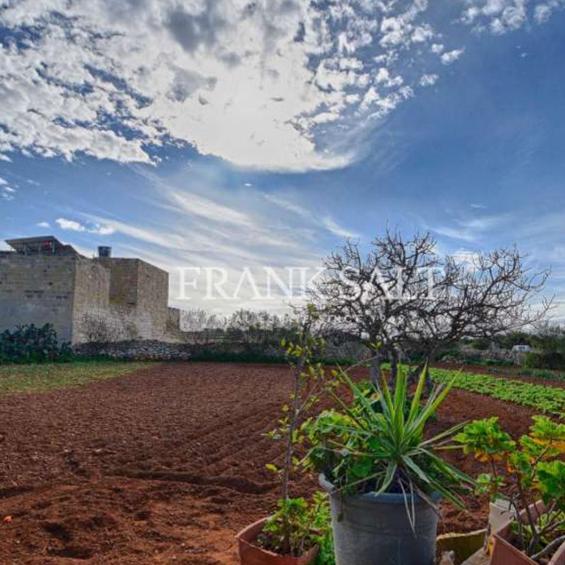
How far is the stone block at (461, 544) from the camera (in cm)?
259.0
